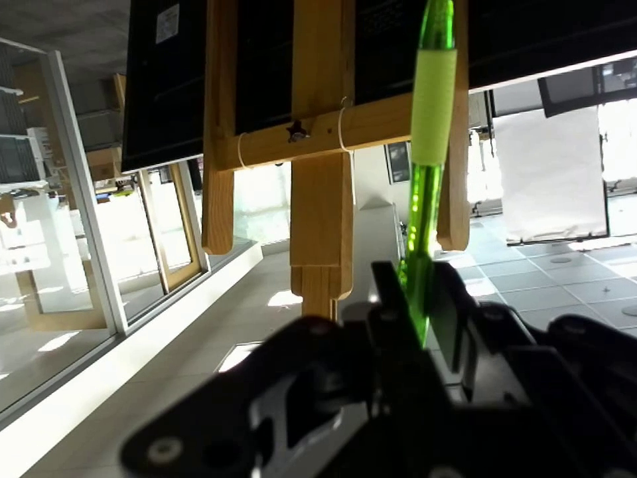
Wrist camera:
Input: How far is the spot at (609, 313) away from the pen at (434, 109) (feet)?
Output: 16.1
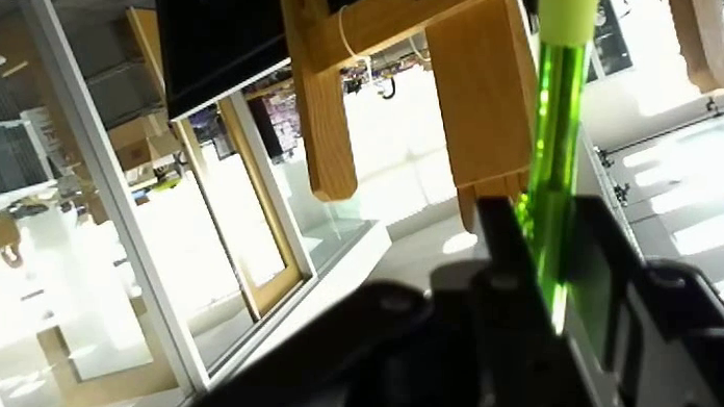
Input: How far is the spot at (652, 174) away from the spot at (27, 141) (feet)?
Output: 16.6
